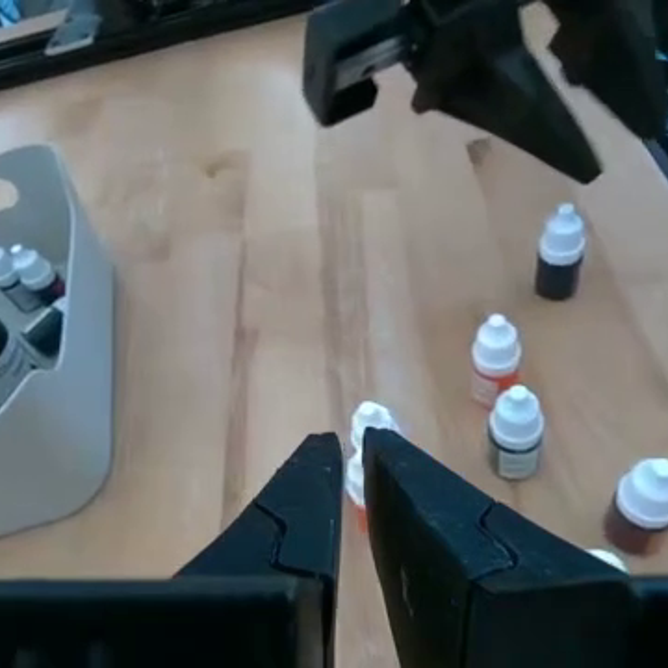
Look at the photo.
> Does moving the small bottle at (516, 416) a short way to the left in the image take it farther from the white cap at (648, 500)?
yes
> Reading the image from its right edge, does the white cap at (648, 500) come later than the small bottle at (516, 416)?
no
